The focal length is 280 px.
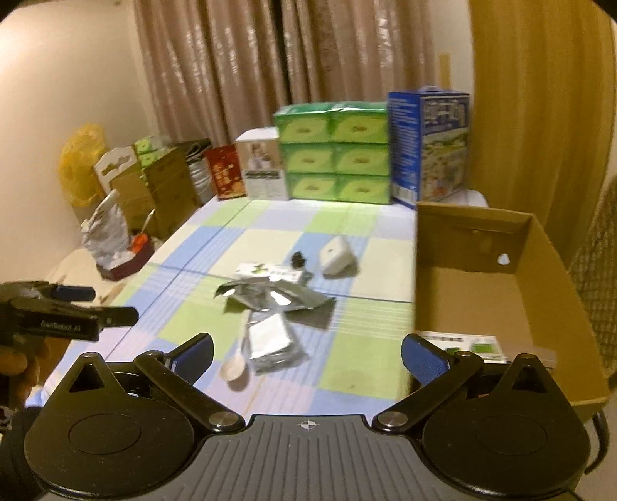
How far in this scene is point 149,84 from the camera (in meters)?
1.507

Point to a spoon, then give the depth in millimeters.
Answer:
[236, 364], 382 millimeters

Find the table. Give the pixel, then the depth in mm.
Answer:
(185, 247), 654 mm

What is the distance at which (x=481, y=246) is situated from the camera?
0.424m

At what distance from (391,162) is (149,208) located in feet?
3.643

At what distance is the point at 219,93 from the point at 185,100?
0.946 ft

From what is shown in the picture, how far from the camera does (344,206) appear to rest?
0.702 metres

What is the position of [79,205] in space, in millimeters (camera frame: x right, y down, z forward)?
(-1320, -352, 1262)

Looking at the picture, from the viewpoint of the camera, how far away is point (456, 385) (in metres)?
0.067

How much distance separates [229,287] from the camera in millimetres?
452

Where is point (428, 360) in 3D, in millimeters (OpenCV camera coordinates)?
(46, 36, 98)

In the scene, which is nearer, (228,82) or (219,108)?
(228,82)

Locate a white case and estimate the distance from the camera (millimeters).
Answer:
[336, 251], 488 millimeters

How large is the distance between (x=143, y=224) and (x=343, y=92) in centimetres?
122.1

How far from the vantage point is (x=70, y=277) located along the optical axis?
1.144 m

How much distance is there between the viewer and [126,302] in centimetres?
52.1

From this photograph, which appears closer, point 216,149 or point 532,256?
point 532,256

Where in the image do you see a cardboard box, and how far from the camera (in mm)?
[540, 270], 328 mm

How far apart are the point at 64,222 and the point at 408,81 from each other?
2.079 meters

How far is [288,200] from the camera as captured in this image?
763 millimetres

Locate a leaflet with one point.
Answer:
(469, 343)

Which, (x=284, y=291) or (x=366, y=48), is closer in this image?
(x=284, y=291)
